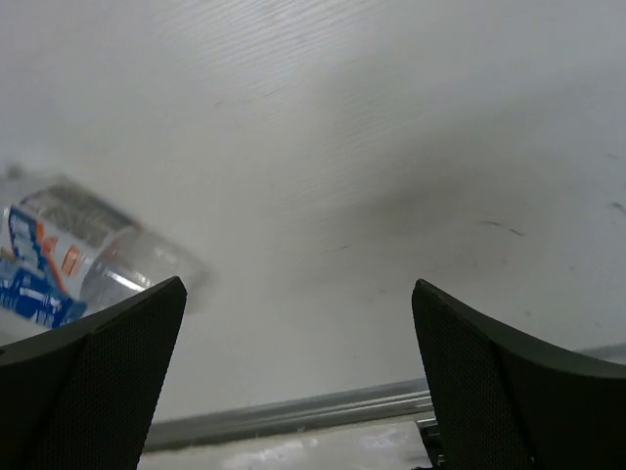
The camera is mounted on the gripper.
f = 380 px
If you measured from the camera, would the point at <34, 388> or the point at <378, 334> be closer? The point at <34, 388>.
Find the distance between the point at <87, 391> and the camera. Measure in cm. 8.6 cm.
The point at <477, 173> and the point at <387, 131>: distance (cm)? 7.3 cm.
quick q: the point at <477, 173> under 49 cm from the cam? Yes.
